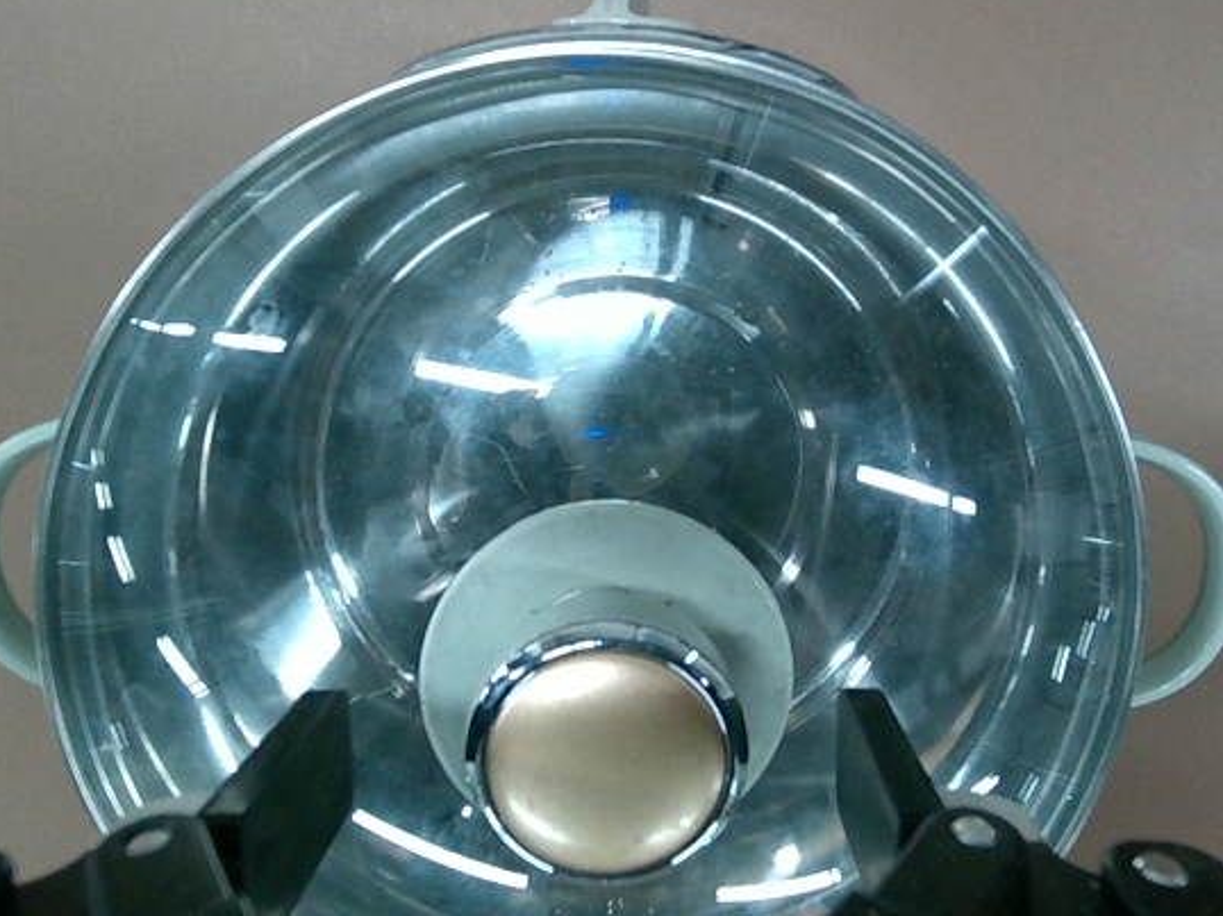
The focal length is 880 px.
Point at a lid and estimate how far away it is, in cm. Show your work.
Pixel: (589, 262)
Endpoints: (51, 467), (1130, 467)
Apparent size = 1130 - 51 = 1079 px
Real size ~ 23.3 cm
Distance from the camera = focal length * real size / apparent size = 880 * 23.3 / 1079 = 19.0 cm
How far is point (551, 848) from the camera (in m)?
0.135
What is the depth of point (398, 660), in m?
0.215
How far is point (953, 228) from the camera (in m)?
0.182
